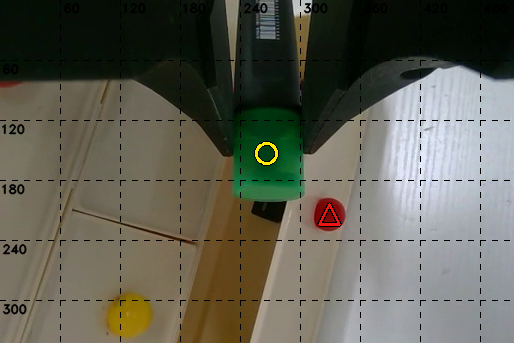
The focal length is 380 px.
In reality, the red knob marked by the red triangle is 1.7 cm wide.
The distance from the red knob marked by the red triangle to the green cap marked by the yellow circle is 9.3 cm.
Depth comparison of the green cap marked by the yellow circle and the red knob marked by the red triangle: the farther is the red knob.
